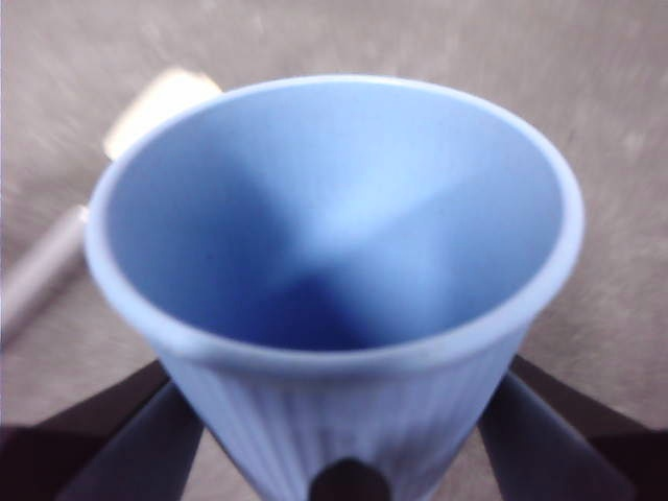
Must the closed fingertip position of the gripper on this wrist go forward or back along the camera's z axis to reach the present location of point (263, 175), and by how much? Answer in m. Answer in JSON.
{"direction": "back", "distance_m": 0.021}

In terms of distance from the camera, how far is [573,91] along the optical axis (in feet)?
1.133

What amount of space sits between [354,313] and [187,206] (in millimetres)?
63

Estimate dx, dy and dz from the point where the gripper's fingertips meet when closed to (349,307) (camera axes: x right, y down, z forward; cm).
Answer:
(0.2, -0.8, 0.6)

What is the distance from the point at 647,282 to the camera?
9.83 inches

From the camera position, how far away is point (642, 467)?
2.62 inches

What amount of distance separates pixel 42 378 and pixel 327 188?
20.9 cm

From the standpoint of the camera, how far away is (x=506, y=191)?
92mm

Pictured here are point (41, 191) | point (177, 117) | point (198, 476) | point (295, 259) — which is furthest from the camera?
point (41, 191)

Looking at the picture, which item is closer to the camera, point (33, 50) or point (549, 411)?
point (549, 411)

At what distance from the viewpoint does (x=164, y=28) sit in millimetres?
445

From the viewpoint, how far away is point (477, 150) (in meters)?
0.098

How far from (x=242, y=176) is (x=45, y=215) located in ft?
0.863

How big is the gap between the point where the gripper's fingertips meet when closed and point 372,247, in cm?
2.8

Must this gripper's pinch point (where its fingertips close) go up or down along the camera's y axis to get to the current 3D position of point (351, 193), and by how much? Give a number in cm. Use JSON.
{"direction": "up", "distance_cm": 4.0}

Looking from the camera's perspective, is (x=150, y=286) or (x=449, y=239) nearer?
(x=150, y=286)

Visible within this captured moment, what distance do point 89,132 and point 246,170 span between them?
0.309 meters

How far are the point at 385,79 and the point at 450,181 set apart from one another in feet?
0.088

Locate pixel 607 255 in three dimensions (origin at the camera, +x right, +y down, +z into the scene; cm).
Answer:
(14.7, 0.3, 26.1)

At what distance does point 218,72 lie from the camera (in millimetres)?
395

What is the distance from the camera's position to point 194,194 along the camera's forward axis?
0.100 meters

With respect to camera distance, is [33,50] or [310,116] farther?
[33,50]

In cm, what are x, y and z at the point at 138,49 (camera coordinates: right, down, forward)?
(-18.3, -17.9, 42.5)

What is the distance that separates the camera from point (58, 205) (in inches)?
12.37

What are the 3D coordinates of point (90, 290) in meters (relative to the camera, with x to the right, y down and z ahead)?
(-0.145, 0.024, 0.273)

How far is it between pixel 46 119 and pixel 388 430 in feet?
1.340

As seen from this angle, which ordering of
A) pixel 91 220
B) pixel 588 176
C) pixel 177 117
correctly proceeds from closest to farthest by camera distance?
pixel 91 220 < pixel 177 117 < pixel 588 176
